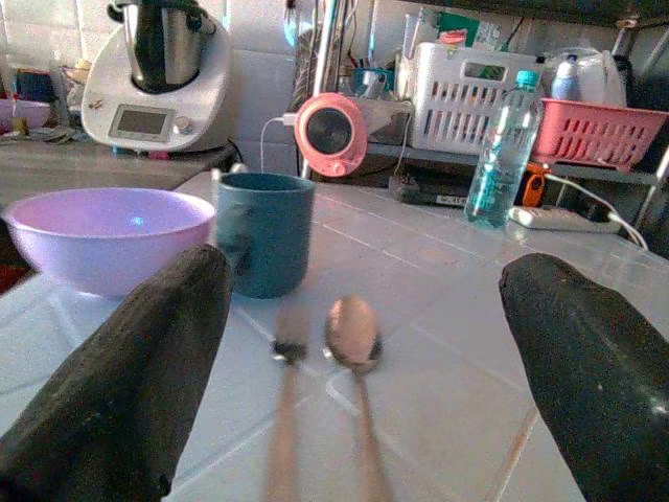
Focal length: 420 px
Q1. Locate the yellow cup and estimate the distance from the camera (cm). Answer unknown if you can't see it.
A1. unknown

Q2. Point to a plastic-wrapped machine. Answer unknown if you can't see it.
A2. unknown

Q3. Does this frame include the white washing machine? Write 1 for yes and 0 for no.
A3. 0

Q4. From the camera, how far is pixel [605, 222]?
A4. Roughly 68.9 cm from the viewpoint.

